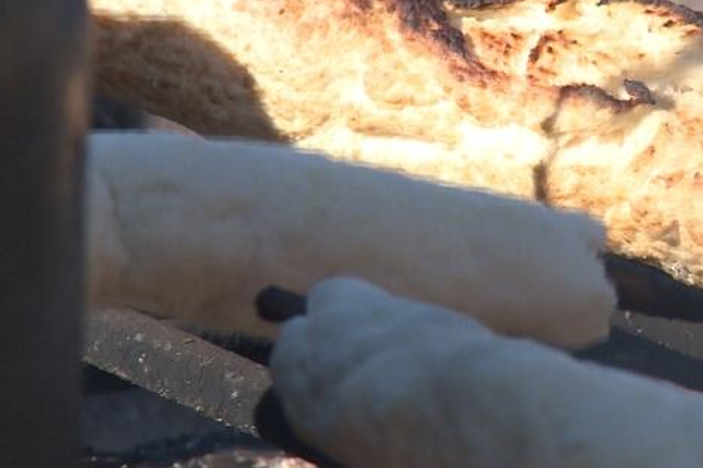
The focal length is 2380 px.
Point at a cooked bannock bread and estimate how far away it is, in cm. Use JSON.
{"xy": [501, 94], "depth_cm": 49.0}
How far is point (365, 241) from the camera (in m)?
0.419
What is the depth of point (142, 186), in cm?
41.3
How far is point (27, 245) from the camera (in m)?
0.334
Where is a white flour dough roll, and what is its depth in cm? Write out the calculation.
Pixel: (325, 232)
Edge pixels: (87, 205), (603, 272)
Apparent span = √((603 − 87)² + (272 − 205)²) = 520 px
Real span ≈ 9.2 cm
Depth = focal length × real span ÷ apparent span = 2380 × 9.2 ÷ 520 = 42.1 cm
